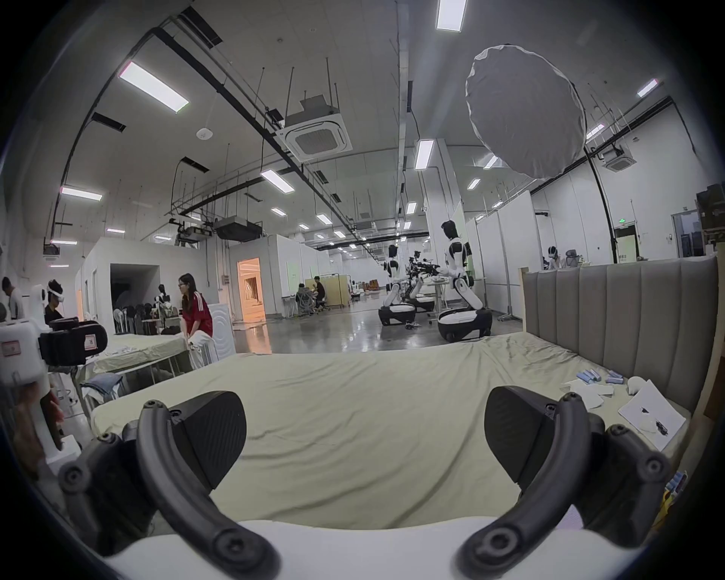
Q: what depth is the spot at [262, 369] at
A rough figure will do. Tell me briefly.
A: Close to 3 feet.
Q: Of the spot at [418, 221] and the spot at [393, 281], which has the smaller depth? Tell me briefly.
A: That would be the spot at [393, 281].
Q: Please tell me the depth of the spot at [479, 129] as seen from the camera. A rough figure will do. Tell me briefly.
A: That's 3 feet.
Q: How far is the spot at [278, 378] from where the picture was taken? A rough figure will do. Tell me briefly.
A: 3 feet.
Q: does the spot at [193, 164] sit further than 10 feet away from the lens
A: yep
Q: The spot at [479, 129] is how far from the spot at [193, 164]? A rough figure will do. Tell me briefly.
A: About 24 feet apart.
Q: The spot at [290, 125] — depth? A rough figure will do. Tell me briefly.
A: About 8 feet.
